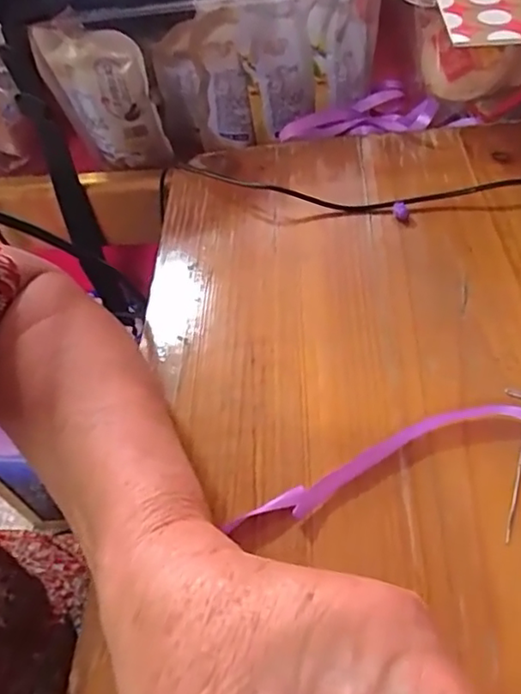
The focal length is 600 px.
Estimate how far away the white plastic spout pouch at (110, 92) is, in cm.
49.4
